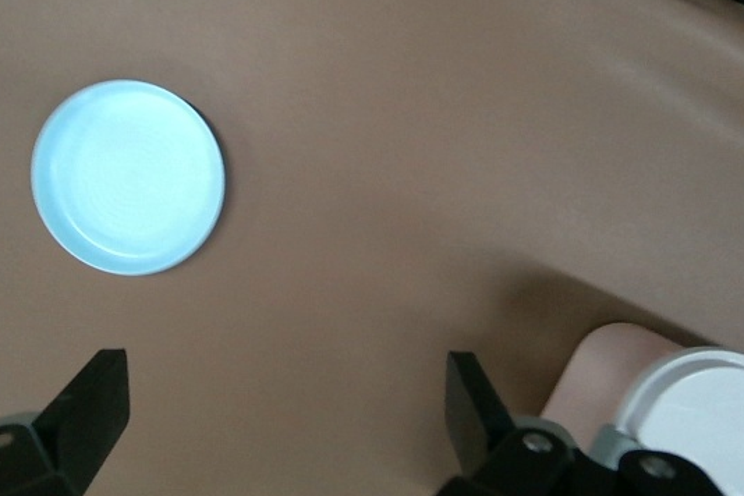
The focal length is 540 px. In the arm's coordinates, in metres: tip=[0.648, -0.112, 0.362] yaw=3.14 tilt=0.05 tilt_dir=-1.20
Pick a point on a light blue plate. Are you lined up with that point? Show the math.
Light blue plate: at (128, 179)
Spot straight below the gripper: (318, 227)
Error right in the picture ~ -0.183 m
Error up in the picture ~ 0.051 m
Picture right, in the arm's axes = (cos(yaw), sin(yaw)) = (cos(3.14), sin(3.14)) = (-1.000, 0.002)
Picture up, in the arm's axes = (-sin(yaw), cos(yaw)) = (-0.002, -1.000)
Move = error right * picture right + error up * picture up = -0.183 * (-1.000, 0.002) + 0.051 * (-0.002, -1.000) = (0.183, -0.051) m
Goal = tip + move = (0.648, -0.112) + (0.183, -0.051) = (0.831, -0.163) m
Distance to move = sqrt(0.183**2 + (-0.051)**2) = 0.190 m
Lined up (within 0.02 m)? 0.190 >= 0.02, so no
